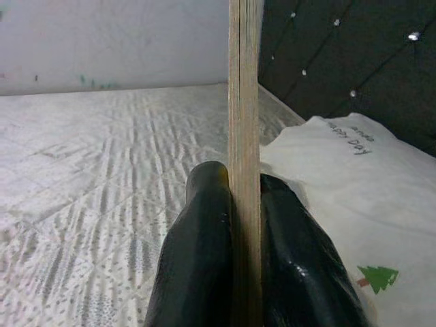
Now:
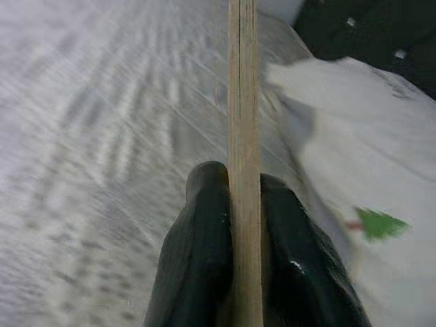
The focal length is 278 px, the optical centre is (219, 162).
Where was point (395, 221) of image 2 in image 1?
[389, 271]
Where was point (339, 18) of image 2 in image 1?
[293, 70]
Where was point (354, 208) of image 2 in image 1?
[357, 266]
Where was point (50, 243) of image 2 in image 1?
out of view
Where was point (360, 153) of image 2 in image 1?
[345, 218]
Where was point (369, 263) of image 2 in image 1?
[382, 310]
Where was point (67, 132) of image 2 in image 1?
[135, 283]
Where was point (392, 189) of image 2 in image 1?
[377, 244]
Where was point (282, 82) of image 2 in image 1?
[269, 159]
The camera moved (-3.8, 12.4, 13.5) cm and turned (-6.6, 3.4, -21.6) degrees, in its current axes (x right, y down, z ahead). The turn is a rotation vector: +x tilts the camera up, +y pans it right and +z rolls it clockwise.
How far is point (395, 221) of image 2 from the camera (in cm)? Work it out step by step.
Same point in image 1: (389, 271)
Lens distortion: small
With the camera's turn undone = (389, 271) rotated by (6.6, -3.4, 21.6) degrees = (318, 281)
Shift in x = 318 - 395 = -77 px
Pixels from centre = 318 - 219 = 99 px
Depth = (focal length · move right - pixels from centre · move ahead) / shift = (278 · (-3.8) - 99 · 13.5) / (-77) = (-1056.4 - 1336.5) / (-77) = -2392.9 / (-77) = 31.1 cm
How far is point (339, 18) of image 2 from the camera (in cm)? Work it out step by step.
Same point in image 1: (293, 70)
Lens distortion: small
With the camera's turn undone = (293, 70) rotated by (6.6, -3.4, 21.6) degrees = (314, 68)
Shift in y = 68 - 18 = 50 px
Pixels from centre = 68 - 162 = -94 px
Depth = (focal length · move down - pixels from centre · move ahead) / shift = (278 · 12.4 - (-94) · 13.5) / 50 = (3447.2 - (-1269)) / 50 = 4716.2 / 50 = 94.3 cm
